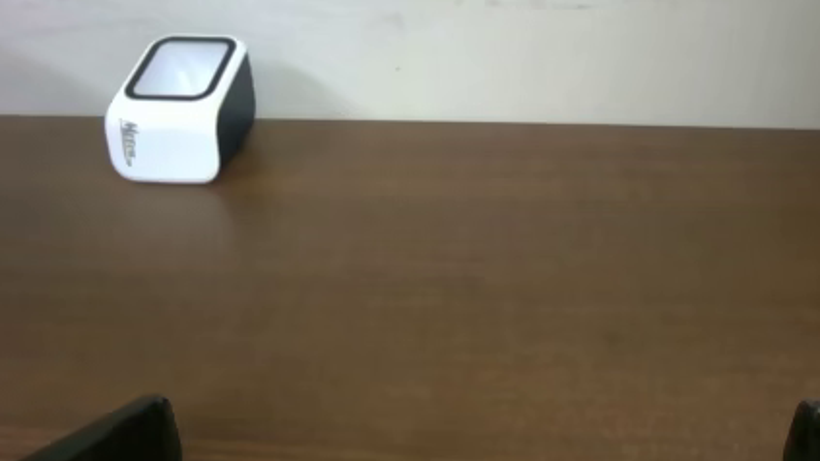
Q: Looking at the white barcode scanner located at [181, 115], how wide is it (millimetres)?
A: 119 mm
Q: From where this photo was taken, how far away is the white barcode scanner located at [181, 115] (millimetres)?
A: 486 mm
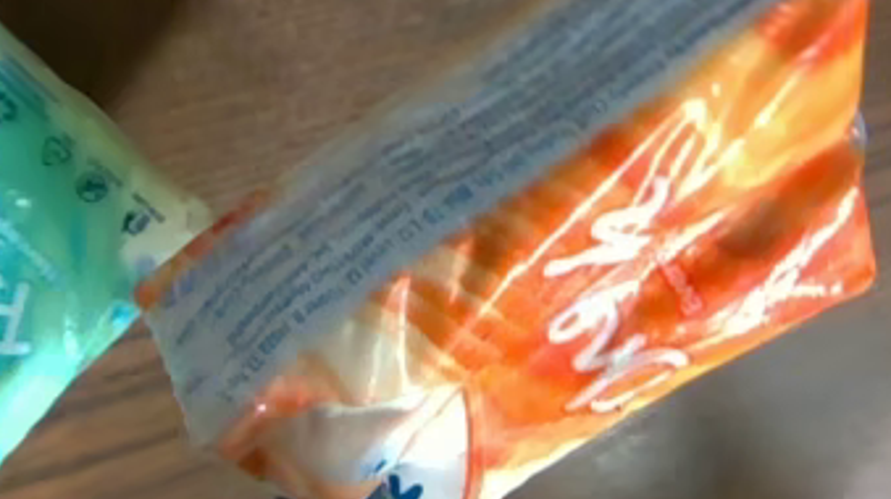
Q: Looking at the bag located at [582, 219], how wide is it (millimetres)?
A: 40 mm
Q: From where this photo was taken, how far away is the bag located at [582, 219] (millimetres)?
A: 74 mm
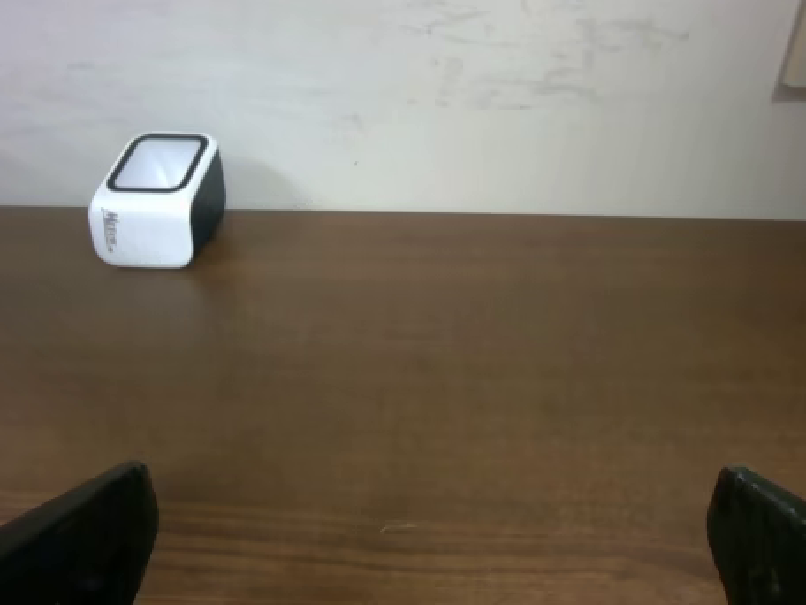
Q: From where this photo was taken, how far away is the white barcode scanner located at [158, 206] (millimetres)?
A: 485 mm
